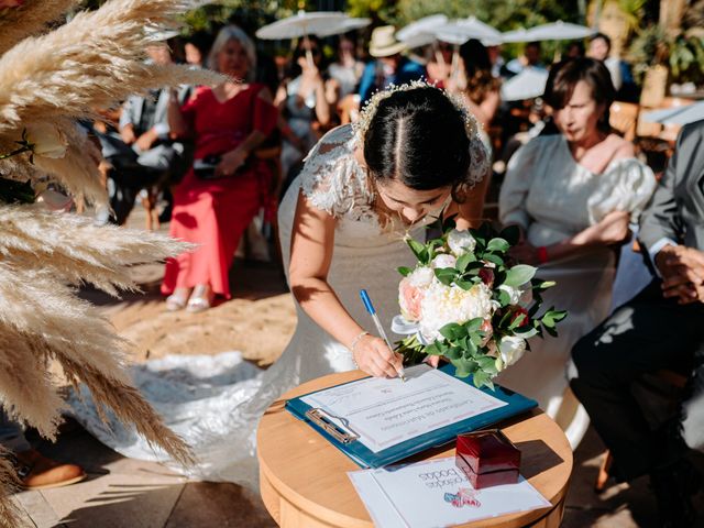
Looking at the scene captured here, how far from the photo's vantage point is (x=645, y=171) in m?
2.95

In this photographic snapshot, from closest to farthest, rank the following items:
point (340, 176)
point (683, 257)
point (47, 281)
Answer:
point (47, 281), point (340, 176), point (683, 257)

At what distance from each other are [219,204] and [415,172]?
322 centimetres

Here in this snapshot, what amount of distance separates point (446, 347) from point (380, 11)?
1957cm

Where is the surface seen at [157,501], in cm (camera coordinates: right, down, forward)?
(-76, 93, 254)

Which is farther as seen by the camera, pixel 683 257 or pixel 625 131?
pixel 625 131

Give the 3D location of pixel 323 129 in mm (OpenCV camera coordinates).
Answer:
(-265, -1275, 6164)

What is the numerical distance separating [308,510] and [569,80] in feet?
7.62

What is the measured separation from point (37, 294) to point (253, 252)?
4993mm

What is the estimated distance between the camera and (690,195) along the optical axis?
2.62 meters

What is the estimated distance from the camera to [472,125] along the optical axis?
209 cm

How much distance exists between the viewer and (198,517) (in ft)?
8.08

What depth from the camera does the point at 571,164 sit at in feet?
9.93

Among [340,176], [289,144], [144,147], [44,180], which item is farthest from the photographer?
[289,144]

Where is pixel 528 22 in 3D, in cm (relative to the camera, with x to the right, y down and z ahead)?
(468, -641, 1728)

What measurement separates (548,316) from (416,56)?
9400 millimetres

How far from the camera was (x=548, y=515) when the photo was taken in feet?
4.55

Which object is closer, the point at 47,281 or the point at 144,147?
the point at 47,281

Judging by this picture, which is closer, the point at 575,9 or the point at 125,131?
the point at 125,131

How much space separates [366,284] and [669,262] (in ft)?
3.94

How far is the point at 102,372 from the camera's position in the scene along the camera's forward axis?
0.89 metres

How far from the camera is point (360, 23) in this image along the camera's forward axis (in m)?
8.85

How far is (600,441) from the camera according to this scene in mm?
3111
